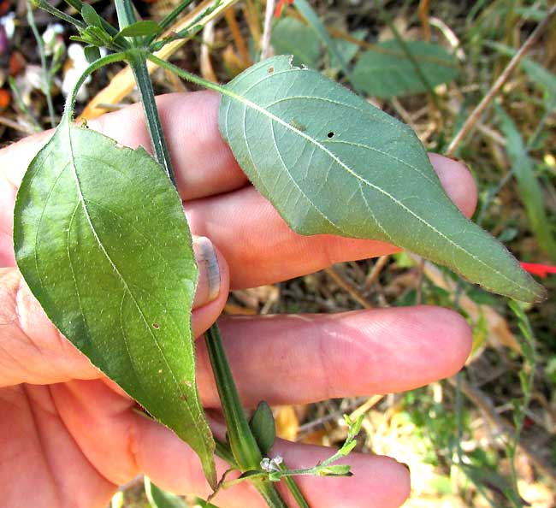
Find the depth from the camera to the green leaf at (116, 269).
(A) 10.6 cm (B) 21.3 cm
B

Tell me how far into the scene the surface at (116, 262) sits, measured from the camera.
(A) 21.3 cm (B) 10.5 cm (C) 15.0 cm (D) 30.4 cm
A

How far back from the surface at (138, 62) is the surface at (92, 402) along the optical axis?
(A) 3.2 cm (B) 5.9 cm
B

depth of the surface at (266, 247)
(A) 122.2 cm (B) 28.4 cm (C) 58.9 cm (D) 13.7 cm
B

